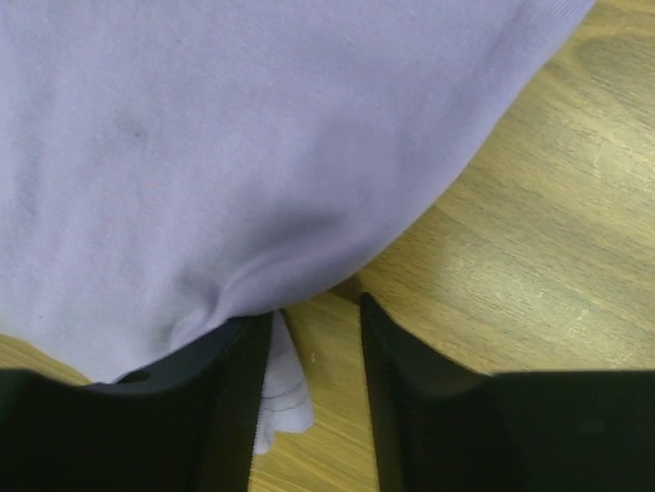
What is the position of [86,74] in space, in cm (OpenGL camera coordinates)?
(-8.2, 5.9, -13.3)

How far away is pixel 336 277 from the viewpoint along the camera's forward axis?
0.14 m

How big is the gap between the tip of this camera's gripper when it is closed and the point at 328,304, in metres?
0.01

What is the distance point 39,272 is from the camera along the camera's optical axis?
165 mm

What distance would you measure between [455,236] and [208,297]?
0.307ft

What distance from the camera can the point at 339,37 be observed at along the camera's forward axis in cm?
11.2

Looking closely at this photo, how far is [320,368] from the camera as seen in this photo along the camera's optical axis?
0.567 ft

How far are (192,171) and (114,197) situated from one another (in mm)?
35

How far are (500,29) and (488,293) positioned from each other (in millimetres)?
84

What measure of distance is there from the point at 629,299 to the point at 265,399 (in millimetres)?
139

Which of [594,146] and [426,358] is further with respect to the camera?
[594,146]

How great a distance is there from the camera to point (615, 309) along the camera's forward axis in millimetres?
136

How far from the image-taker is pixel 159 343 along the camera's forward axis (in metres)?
0.17

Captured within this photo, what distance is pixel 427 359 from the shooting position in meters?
0.08

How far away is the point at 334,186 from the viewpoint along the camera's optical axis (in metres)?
0.13

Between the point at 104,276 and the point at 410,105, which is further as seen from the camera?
the point at 104,276

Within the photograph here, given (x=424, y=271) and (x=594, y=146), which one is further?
(x=424, y=271)

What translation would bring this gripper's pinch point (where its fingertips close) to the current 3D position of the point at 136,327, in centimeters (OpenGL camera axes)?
(-7.4, -1.3, -1.5)

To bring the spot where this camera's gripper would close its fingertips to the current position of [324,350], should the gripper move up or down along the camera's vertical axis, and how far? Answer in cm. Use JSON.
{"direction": "down", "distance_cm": 2.3}

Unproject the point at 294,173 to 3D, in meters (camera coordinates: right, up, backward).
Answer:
(-0.011, 0.025, -0.128)

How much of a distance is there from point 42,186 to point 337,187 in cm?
11.5

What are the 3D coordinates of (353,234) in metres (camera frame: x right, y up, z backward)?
(0.008, 0.006, -0.134)

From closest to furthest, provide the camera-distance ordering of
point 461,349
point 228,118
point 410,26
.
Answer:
point 410,26 < point 228,118 < point 461,349

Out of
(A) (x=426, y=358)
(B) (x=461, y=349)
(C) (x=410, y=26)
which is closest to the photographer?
(A) (x=426, y=358)

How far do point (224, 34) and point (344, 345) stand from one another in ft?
0.39

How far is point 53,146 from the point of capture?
0.476ft

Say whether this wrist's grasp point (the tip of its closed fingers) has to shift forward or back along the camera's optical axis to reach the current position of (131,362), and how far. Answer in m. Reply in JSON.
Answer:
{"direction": "forward", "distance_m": 0.025}
